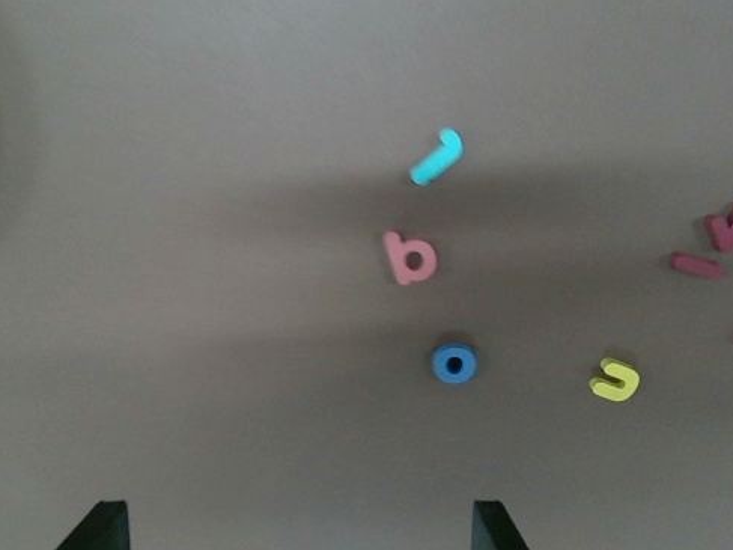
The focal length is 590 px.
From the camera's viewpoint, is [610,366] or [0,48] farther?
[610,366]

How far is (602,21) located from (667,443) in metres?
0.256

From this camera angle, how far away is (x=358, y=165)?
1.057 feet

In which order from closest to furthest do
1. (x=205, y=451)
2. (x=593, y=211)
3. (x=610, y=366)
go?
(x=593, y=211), (x=610, y=366), (x=205, y=451)

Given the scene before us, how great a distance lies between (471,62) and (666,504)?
309mm

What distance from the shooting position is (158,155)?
1.050 ft

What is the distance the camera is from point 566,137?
318mm

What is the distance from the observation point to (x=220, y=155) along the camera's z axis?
32.0 centimetres

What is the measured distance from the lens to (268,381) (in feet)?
1.190

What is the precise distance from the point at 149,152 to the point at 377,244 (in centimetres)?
13.7

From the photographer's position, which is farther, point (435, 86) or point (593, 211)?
point (593, 211)

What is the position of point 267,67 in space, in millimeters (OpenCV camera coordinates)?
(-52, -109, 306)

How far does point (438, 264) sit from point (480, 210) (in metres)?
0.038

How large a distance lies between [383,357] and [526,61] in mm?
183

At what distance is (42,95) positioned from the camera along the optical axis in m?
0.310

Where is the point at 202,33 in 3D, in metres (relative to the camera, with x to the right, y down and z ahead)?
(-0.085, -0.125, 0.301)

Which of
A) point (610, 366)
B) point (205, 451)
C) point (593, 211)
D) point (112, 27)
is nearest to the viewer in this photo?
point (112, 27)

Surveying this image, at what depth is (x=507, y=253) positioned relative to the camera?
0.337 meters

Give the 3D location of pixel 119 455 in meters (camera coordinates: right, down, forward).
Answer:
(-0.166, 0.121, 0.380)

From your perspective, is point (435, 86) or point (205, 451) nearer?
point (435, 86)

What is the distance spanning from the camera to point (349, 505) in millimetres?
390

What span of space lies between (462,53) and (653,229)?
0.145m

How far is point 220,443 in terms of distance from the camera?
0.376m
